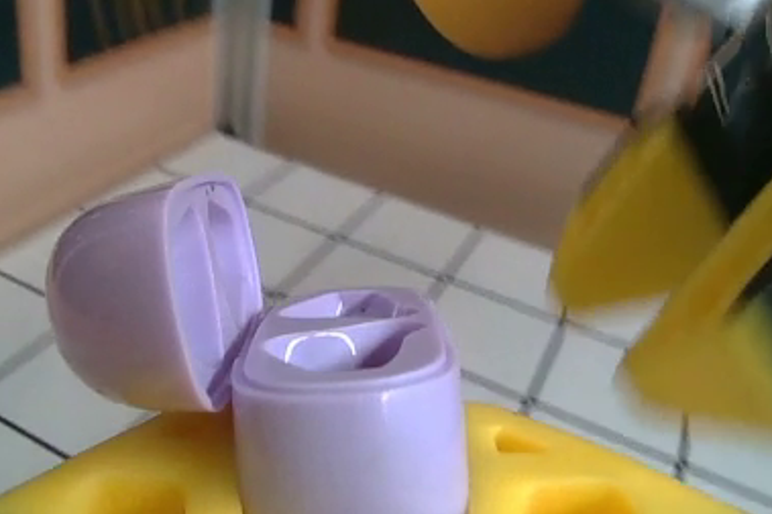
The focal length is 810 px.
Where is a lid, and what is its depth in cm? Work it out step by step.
Location: (153, 276)
Endpoints: (134, 192), (177, 408)
Size in pixels = √((177 - 134)² + (408 - 192)²) = 220 px
Real size ≈ 2.0 cm
Depth = focal length · real size / size in pixels = 810 · 2.0 / 220 = 7.4 cm
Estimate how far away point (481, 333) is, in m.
0.602
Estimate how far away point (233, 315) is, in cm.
8.2
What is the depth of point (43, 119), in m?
0.664
